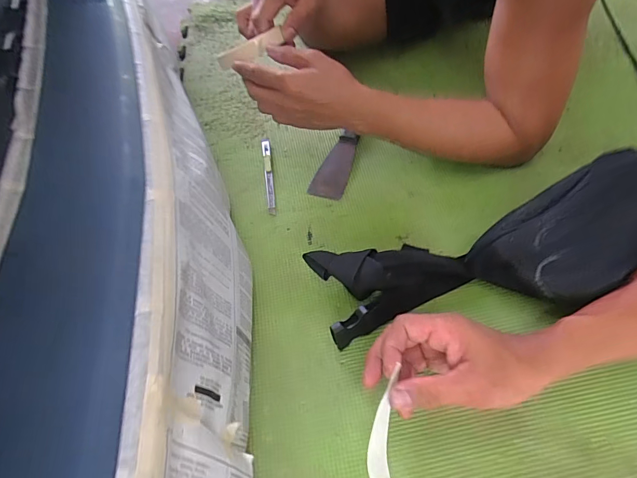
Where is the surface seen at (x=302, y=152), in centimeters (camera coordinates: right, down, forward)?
(-2.1, -12.6, 58.3)

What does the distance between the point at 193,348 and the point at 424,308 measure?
0.799 ft

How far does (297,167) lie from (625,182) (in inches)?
15.21

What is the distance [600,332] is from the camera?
327 mm

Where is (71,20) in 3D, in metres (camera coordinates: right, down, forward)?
(-0.264, -0.236, 0.451)

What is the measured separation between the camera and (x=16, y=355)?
21.4 cm

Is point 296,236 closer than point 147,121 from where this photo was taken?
No

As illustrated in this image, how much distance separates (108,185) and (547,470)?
0.42 metres

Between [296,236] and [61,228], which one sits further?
[296,236]

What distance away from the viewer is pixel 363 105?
0.46 meters

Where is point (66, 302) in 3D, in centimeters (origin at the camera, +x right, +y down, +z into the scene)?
(-14.0, 3.6, 23.3)

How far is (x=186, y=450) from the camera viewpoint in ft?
0.87

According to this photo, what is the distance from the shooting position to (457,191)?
0.50m

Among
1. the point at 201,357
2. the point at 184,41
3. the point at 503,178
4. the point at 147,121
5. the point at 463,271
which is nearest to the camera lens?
the point at 201,357

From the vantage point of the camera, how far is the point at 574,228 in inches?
14.38

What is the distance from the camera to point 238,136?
620 mm

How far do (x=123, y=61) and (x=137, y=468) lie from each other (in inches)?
14.45

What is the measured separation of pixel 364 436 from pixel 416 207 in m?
0.27

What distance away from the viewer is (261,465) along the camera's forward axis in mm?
353

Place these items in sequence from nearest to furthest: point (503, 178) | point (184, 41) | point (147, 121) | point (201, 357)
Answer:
point (201, 357) < point (147, 121) < point (503, 178) < point (184, 41)

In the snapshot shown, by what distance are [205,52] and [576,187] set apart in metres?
0.70

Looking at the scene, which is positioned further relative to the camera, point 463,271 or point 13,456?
point 463,271

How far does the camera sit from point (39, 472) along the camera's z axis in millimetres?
196
